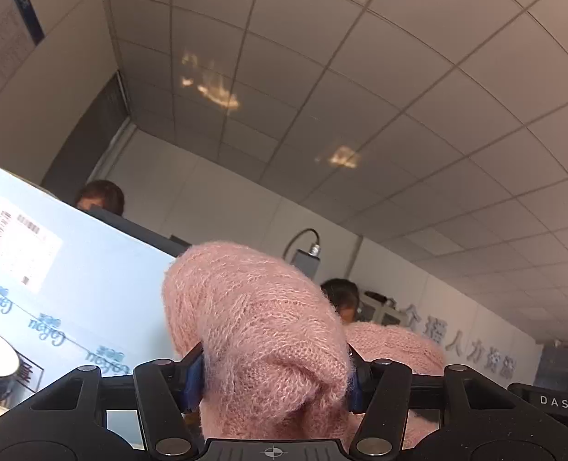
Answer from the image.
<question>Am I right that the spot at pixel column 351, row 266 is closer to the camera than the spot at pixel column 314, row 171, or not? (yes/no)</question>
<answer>No</answer>
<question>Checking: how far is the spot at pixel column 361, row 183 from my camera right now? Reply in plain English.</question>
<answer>Looks like 3.28 metres.</answer>
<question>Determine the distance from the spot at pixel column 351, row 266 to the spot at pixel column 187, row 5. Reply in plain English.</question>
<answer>Roughly 3.41 metres.</answer>
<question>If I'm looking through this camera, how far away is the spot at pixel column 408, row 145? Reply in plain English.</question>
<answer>It's roughly 2.47 metres from the lens.</answer>
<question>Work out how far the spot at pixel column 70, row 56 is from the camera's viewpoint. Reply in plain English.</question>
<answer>Looks like 2.07 metres.</answer>
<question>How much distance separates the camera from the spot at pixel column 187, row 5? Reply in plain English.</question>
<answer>Roughly 1.95 metres.</answer>
